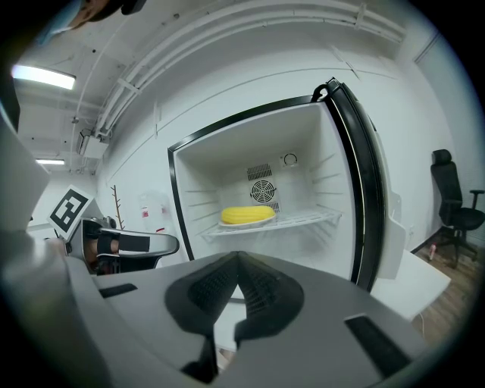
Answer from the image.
the corn at <241, 214> → the round fan vent at <263, 190> length (centimeters) ... 15.3
breadth of the round fan vent at <263, 190> (centimeters) ... 8.1
deeper object, the corn at <241, 214> vs the round fan vent at <263, 190> ... round fan vent
